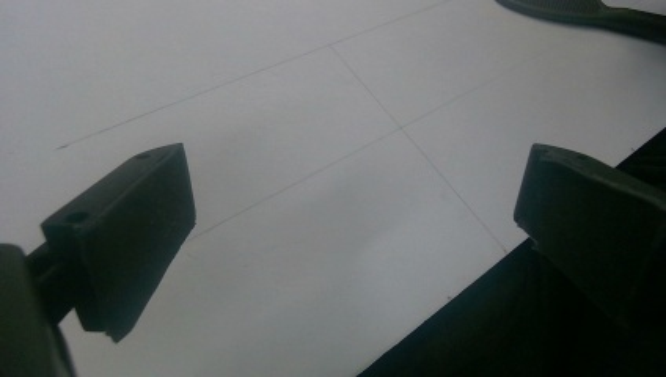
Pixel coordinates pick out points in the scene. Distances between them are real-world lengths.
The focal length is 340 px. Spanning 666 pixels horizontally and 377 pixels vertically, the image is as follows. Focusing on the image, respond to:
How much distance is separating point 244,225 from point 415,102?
154 millimetres

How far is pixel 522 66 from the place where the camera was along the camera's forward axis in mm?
289

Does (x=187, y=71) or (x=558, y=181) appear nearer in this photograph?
(x=558, y=181)

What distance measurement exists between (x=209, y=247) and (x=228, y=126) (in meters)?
0.08

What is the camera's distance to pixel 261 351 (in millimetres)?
169

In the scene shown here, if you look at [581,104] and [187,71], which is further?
[581,104]

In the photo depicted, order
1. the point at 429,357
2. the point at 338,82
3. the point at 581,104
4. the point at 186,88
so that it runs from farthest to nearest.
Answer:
the point at 581,104 > the point at 338,82 > the point at 186,88 > the point at 429,357

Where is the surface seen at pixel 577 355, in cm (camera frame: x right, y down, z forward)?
(13.6, 9.3, 18.8)

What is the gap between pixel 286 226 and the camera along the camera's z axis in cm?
20.1

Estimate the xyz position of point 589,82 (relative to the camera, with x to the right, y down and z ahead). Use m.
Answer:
(0.221, -0.091, 0.291)

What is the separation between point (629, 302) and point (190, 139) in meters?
0.22

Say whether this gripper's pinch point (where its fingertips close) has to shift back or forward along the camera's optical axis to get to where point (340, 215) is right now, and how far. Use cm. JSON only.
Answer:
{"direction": "forward", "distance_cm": 10.0}

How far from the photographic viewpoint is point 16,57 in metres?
0.23

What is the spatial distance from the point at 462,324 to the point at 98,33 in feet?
1.03

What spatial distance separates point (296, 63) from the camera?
259 millimetres

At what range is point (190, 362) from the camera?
16.3 cm

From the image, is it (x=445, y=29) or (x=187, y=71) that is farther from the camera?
(x=445, y=29)

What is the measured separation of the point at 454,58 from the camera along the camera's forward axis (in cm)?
28.4

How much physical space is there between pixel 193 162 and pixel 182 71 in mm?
77

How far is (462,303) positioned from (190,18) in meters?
0.28

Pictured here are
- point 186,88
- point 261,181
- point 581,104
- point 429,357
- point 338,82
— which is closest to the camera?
point 429,357

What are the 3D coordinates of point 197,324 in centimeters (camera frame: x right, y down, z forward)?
(-6.9, 6.8, 17.1)

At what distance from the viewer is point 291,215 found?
0.20 meters

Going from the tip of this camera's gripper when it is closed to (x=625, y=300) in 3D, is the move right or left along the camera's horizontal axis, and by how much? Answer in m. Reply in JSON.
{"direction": "right", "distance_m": 0.052}

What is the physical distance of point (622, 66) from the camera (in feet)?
1.00

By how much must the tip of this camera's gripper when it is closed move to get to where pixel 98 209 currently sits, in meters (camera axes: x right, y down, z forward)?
(-0.047, 0.008, -0.047)

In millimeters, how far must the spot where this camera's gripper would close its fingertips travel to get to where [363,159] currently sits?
123
